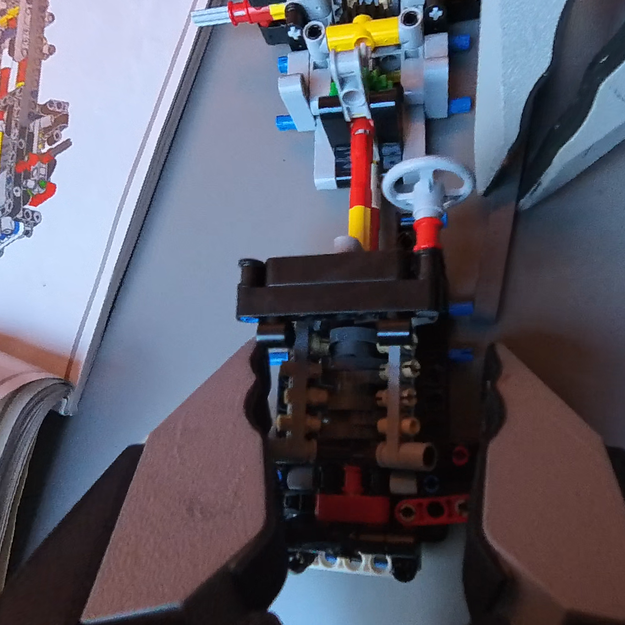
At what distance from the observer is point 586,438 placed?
8.1cm

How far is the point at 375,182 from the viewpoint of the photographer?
15.9cm

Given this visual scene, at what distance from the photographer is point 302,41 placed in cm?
17.7

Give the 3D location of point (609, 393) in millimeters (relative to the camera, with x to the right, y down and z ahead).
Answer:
(98, 27, 129)

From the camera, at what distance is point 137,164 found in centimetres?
20.6

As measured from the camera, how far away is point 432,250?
11.3 centimetres

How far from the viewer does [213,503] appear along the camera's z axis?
0.251 ft

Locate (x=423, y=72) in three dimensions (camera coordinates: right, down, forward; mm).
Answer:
(39, -76, 156)

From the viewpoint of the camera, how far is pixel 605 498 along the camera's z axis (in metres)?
0.067

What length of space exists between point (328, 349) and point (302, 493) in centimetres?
4.3

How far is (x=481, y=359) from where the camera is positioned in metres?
0.145

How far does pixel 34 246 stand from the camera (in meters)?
0.217

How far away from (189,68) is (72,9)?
70mm

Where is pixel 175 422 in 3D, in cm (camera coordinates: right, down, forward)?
(-2.9, 2.5, 9.9)
